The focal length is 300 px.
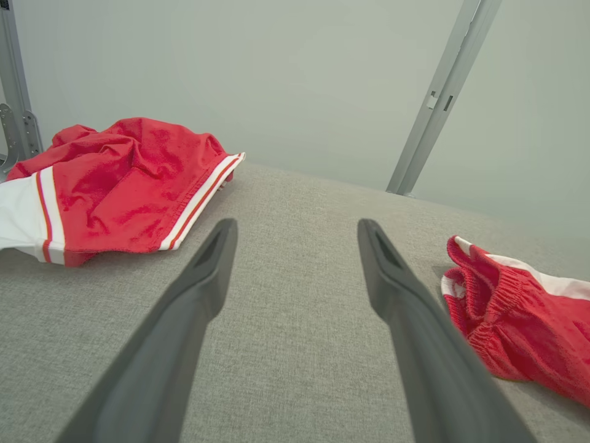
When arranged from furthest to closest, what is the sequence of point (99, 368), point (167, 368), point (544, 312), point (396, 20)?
point (396, 20) → point (544, 312) → point (99, 368) → point (167, 368)

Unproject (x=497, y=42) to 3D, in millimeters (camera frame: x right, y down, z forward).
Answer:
(356, -313, 509)

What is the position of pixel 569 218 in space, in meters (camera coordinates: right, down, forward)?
(0.658, -0.008, 0.708)

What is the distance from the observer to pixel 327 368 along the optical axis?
21.3cm

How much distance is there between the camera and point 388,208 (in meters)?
0.411

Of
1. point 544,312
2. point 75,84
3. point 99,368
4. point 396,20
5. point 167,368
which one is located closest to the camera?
point 167,368

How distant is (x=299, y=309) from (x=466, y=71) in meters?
0.546

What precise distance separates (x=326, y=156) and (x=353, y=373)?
49.7 cm

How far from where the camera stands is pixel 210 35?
0.520 m

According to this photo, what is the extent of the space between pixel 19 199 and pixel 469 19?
0.670 metres

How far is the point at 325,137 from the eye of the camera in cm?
61.9

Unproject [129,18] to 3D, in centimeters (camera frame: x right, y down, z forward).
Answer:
(-31.2, -38.4, 53.5)

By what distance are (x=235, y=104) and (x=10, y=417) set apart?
1.824ft

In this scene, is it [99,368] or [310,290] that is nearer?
[99,368]

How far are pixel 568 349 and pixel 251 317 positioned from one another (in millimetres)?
232

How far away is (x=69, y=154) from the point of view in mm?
291

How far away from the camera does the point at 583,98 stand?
557mm

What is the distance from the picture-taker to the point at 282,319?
0.233 meters

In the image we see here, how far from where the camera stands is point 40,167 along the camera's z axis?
279 mm

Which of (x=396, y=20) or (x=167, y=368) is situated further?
(x=396, y=20)

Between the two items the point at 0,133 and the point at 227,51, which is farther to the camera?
the point at 0,133

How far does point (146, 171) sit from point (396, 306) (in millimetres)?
312

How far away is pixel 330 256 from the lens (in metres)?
0.302
